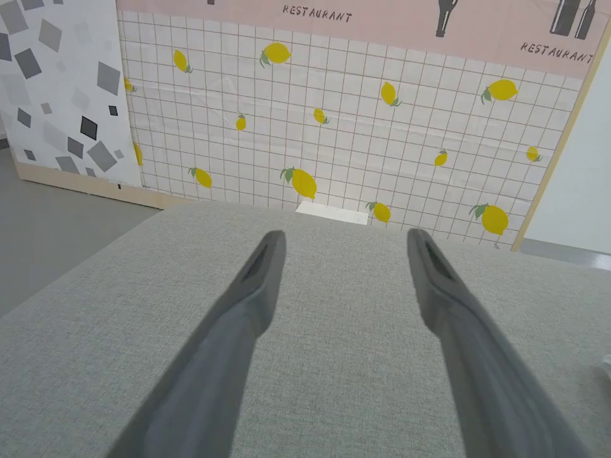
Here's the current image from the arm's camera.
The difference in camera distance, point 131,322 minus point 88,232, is -78.3 centimeters.
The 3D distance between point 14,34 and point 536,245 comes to 190.6 centimeters.
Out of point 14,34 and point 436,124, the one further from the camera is point 14,34.
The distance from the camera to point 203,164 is 105.8 centimeters.
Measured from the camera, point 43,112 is 111.8 centimeters away.
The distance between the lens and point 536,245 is 107.3 centimeters.
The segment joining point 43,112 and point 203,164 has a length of 61.2 centimeters.
